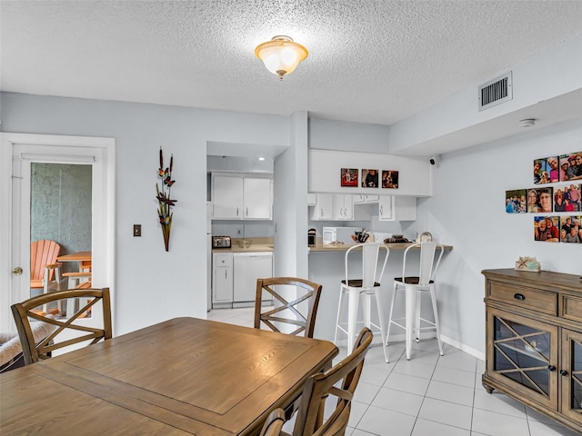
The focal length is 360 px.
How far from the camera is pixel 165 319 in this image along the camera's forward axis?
10.8 ft

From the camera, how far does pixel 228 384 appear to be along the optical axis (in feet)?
4.14

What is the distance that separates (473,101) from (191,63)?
2.12 meters

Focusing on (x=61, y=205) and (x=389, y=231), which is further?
(x=389, y=231)

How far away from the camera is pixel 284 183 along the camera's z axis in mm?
4016

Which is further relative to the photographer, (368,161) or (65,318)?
(368,161)

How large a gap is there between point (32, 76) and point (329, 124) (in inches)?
101

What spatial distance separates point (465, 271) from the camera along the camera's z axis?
3705 mm

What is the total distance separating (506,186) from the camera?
10.6 ft

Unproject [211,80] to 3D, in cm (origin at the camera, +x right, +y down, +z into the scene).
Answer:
(-61, -105, 274)

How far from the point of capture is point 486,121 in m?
2.68

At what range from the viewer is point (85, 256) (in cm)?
320

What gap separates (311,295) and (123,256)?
1926 millimetres

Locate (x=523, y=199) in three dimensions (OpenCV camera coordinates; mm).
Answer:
(1967, -158, 3047)

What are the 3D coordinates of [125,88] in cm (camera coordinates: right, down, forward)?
(-134, -105, 290)

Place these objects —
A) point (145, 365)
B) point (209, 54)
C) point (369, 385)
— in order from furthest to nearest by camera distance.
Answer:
point (369, 385) > point (209, 54) > point (145, 365)

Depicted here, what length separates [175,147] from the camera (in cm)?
336

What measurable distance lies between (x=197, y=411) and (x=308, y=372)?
0.45m

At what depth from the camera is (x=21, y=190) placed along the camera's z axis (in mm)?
3045

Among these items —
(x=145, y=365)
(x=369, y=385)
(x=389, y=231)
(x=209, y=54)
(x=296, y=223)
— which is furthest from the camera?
(x=389, y=231)

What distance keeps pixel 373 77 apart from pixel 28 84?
2.65 meters

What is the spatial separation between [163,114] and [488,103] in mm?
2714

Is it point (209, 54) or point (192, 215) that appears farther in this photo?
point (192, 215)
